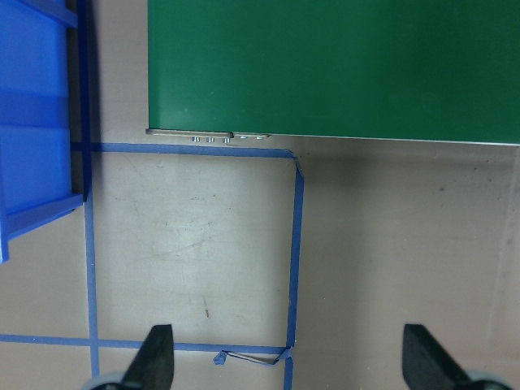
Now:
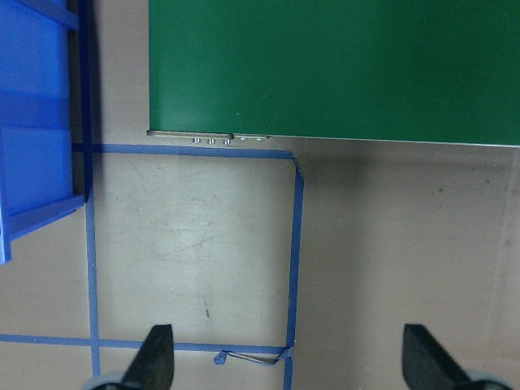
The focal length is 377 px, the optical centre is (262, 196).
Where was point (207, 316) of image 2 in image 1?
[207, 316]
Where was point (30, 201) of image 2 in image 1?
[28, 200]
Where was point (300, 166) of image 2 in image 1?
[300, 165]
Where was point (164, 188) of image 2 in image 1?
[163, 187]
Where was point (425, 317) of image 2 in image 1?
[426, 317]
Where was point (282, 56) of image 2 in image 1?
[282, 54]
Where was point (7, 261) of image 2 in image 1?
[5, 260]
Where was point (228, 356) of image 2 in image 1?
[228, 356]
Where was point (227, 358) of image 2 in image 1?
[227, 358]
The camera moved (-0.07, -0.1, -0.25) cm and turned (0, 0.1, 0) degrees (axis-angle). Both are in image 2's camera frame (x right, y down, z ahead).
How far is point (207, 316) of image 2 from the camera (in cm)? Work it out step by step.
In image 1: (207, 316)
Lens distortion: small
Corrected for the turn = (207, 316) rotated by (0, -0.1, 0) degrees = (206, 316)
Disparity in x = 206 − 207 = -1 px, too small to triangulate
Depth by eye ≈ 45.7 cm
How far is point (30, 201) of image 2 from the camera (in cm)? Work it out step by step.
In image 1: (28, 200)
Lens distortion: small
Corrected for the turn = (28, 200) rotated by (0, -0.1, 0) degrees = (27, 200)
Disparity in x = 27 − 30 = -3 px, too small to triangulate
Depth by eye ≈ 34.8 cm
